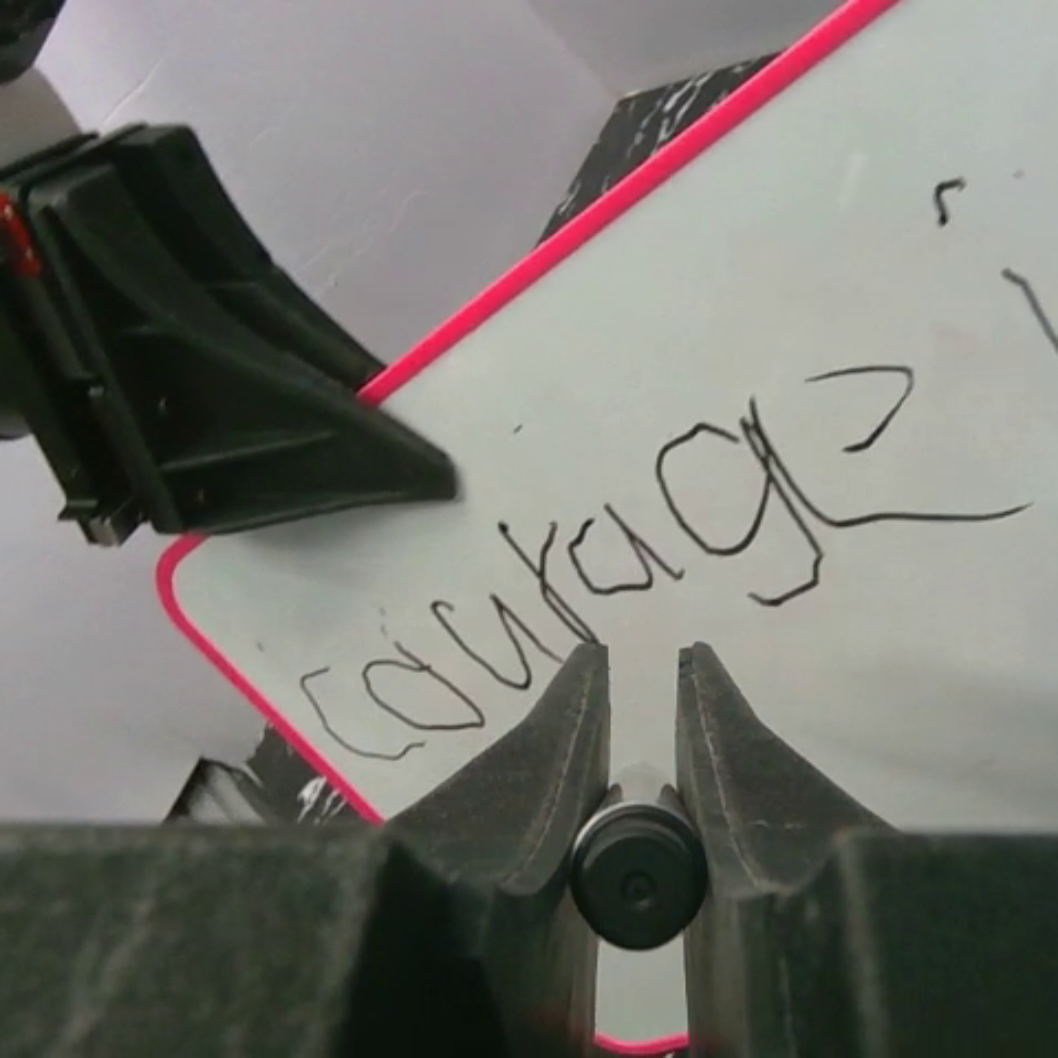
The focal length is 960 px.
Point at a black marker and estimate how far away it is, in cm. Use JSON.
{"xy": [640, 867], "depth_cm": 9.2}
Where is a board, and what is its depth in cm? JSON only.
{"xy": [1043, 640], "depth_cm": 26.5}
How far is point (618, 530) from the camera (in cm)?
27.8
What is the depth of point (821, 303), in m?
0.23
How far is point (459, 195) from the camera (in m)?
0.88
